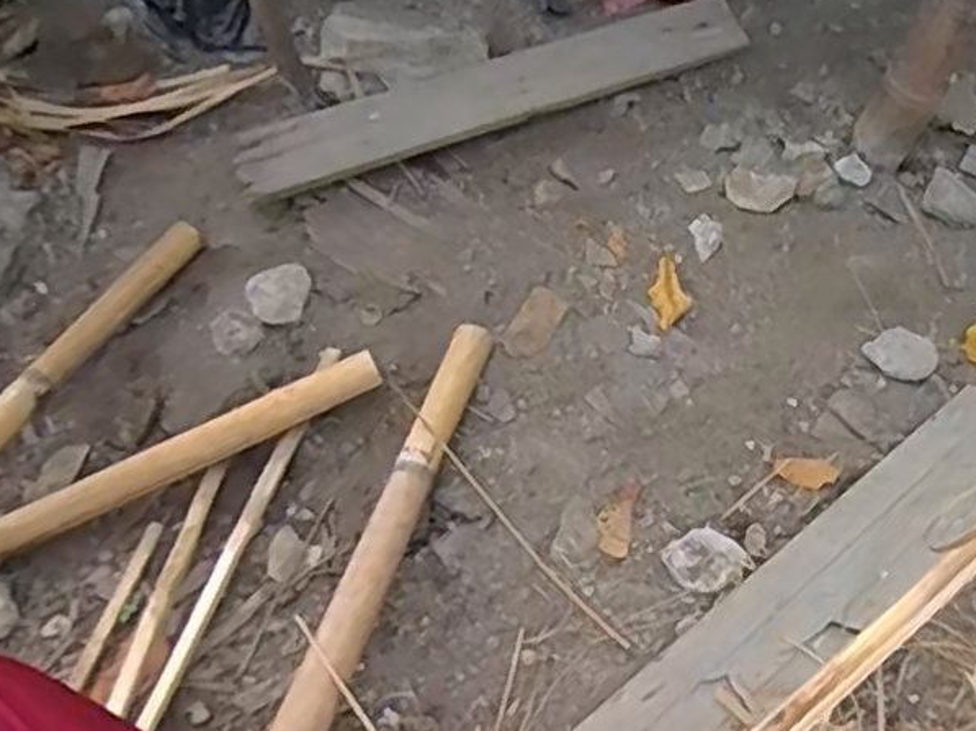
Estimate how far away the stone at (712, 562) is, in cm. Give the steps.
Edges: (688, 531), (734, 586)
True size ≈ 6.5 cm
Apparent size = √((734 − 688)² + (586 − 531)²) = 72 px
Focal length ≈ 930 px
Depth = focal length × true size ÷ apparent size = 930 × 6.5 ÷ 72 = 84.0 cm
